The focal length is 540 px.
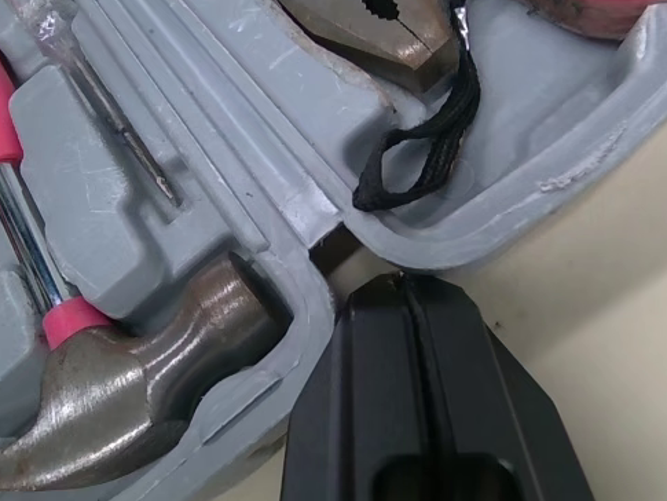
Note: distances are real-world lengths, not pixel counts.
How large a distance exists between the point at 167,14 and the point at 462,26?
65 mm

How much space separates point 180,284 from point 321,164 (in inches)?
1.47

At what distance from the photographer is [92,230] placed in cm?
10.9

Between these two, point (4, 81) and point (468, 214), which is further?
point (4, 81)

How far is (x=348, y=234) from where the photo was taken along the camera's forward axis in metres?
0.091

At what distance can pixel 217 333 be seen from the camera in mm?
92

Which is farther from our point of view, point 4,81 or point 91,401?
point 4,81

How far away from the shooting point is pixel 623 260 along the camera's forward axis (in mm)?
90

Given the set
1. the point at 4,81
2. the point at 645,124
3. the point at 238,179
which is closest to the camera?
the point at 645,124

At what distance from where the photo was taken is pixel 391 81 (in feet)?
0.339

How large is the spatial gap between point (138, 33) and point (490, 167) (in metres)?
0.081

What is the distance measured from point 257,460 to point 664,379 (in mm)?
68

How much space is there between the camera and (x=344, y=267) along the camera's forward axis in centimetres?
9.6

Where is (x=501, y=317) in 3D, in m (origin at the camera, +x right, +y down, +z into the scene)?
(0.029, 0.012, 0.094)

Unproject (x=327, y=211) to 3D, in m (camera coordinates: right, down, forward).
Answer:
(-0.001, -0.006, 0.090)

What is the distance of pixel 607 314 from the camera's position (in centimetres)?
8.9

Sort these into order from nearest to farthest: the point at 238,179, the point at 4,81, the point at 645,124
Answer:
1. the point at 645,124
2. the point at 238,179
3. the point at 4,81

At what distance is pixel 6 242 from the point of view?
12.4cm

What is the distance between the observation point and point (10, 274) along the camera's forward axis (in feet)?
0.372

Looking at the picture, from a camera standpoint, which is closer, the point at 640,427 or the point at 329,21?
the point at 640,427

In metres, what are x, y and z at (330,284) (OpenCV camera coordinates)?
(0.000, 0.006, 0.089)

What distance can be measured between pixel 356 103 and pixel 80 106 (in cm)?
6.7

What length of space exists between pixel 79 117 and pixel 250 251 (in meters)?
0.059
